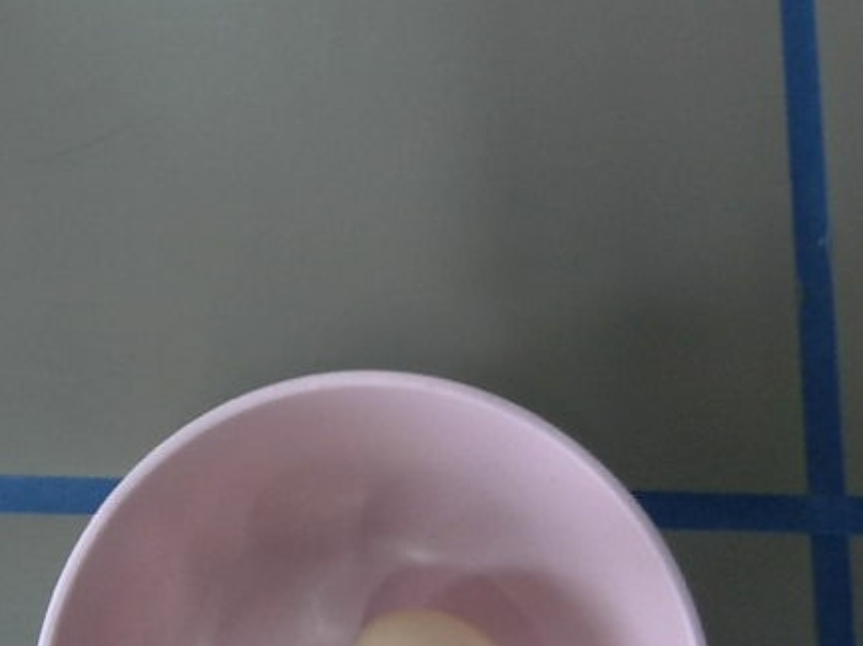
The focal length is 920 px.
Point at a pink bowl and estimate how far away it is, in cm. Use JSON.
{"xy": [335, 499], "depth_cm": 22.6}
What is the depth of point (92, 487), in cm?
24.3
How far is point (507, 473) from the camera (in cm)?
20.6
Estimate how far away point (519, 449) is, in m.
0.20
